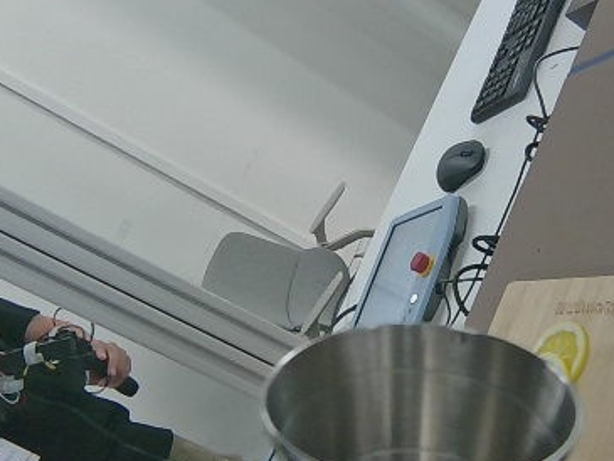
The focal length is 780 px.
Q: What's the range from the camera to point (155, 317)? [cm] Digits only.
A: 61.7
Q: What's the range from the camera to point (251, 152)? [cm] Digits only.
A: 267.6
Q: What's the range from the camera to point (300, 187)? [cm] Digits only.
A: 271.5
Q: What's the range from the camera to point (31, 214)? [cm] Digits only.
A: 59.9
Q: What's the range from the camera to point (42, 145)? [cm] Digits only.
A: 248.8
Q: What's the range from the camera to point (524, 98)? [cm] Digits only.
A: 113.1
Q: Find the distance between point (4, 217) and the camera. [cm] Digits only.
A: 59.3
